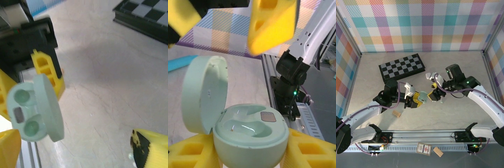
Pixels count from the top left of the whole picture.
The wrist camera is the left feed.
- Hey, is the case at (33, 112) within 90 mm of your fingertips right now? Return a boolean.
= True
